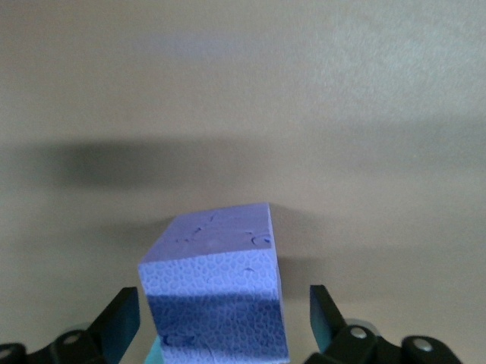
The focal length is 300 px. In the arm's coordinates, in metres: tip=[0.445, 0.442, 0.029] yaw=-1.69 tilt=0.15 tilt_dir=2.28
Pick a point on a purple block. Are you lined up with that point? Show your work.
Purple block: pixel (216, 303)
Spot straight below the gripper: (225, 290)
Error right in the image ≈ 0.001 m
Error up in the image ≈ 0.014 m, ignoring height (the point only appears below the landing spot because of the viewpoint)
Image right, in the arm's axes = (cos(yaw), sin(yaw)) = (cos(-1.69), sin(-1.69)) = (-0.119, -0.993)
Image up, in the arm's axes = (-sin(yaw), cos(yaw)) = (0.993, -0.119)
Move = error right · image right + error up · image up = 0.001 · (-0.119, -0.993) + 0.014 · (0.993, -0.119) = (0.014, -0.003) m
Target = tip + move = (0.445, 0.442) + (0.014, -0.003) = (0.459, 0.439) m
Length of the move = √(0.014² + (-0.003)²) = 0.014 m
Lined up (within 0.02 m)? 0.014 < 0.02, so yes
